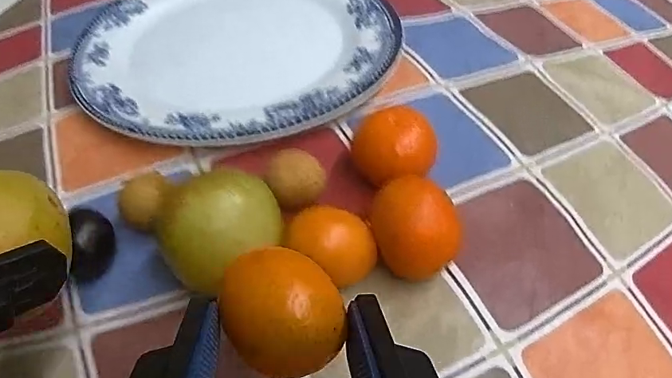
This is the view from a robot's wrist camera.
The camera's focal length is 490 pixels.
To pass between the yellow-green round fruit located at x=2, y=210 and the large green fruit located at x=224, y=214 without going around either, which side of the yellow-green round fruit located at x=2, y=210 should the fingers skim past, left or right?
Right.
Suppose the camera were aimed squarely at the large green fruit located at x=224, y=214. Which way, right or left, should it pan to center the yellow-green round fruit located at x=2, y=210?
Left.
